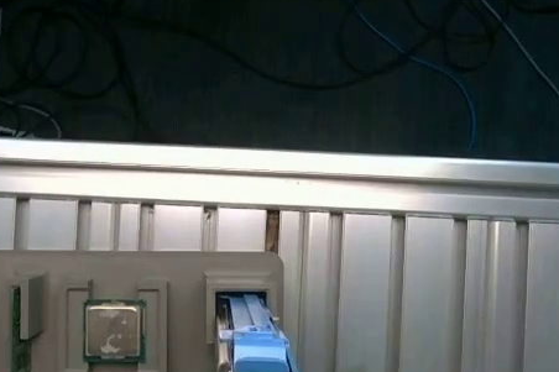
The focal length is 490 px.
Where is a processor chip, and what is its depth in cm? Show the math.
Position in the image: (114, 321)
Opposite edges: (113, 300), (113, 360)
Size in the image = 360 - 300 = 60 px
True size ≈ 3.5 cm
Depth = focal length * true size / size in the image = 490 * 3.5 / 60 = 28.6 cm
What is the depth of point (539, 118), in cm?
113.5
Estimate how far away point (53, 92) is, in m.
1.15
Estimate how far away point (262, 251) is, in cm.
30.9
